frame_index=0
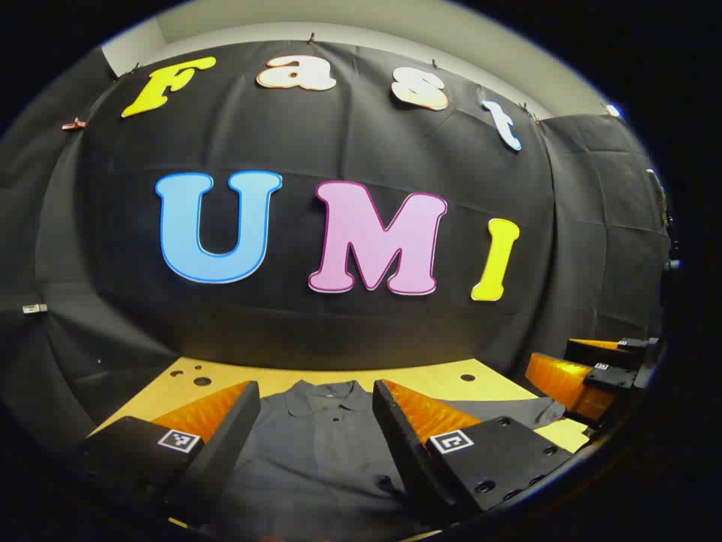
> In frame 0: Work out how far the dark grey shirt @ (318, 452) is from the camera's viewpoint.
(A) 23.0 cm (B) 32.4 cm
(B)
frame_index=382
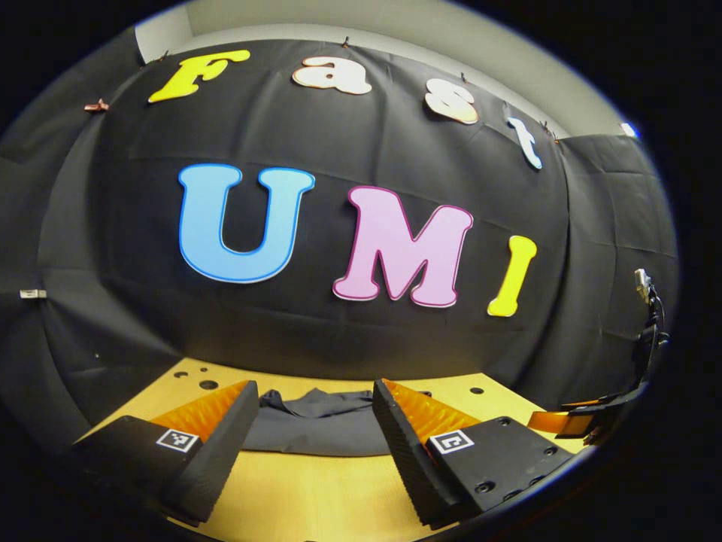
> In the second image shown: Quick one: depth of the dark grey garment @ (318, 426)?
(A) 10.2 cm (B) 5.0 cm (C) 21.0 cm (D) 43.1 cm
(D)
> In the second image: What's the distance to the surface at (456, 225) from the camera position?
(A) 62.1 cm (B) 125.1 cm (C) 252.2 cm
(A)
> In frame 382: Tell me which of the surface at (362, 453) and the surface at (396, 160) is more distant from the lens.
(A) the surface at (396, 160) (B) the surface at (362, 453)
(A)
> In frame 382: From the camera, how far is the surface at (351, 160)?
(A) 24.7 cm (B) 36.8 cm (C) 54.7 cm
(C)
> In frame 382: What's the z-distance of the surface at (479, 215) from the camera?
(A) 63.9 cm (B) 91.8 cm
(A)
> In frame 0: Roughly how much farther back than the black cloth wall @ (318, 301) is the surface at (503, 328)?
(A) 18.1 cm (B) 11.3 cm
(A)
